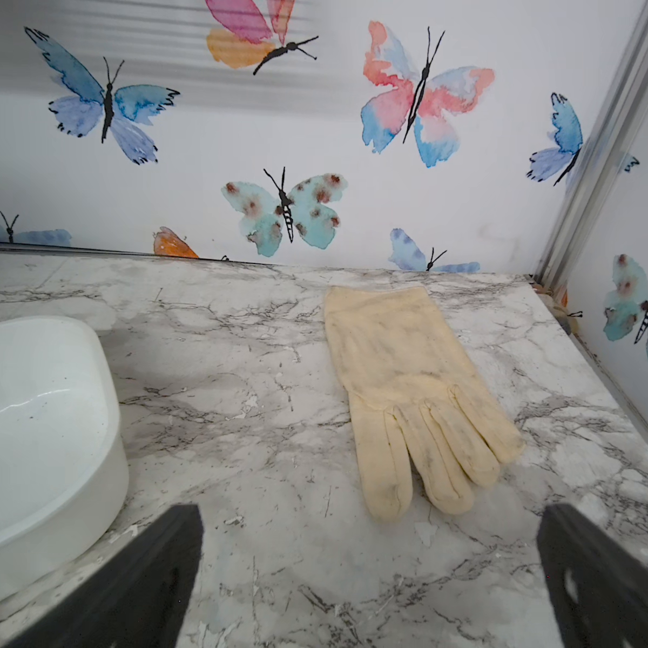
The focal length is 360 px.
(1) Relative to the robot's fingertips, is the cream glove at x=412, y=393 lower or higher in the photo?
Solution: Higher.
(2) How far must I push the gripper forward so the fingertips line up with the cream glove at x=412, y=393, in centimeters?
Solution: 19.5 centimeters.
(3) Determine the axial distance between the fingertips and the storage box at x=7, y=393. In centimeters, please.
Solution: 15.7 centimeters.
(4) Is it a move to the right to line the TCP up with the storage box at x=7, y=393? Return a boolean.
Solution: False
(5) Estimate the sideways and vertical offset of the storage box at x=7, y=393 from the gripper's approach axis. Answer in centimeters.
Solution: 26.8 centimeters left, 7.9 centimeters down.
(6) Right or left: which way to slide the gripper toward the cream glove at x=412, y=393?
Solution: Right.
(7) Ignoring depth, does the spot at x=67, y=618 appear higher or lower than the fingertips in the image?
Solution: Lower.
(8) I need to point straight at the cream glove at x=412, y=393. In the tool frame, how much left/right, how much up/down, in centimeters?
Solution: 4.3 centimeters right, 10.6 centimeters down.
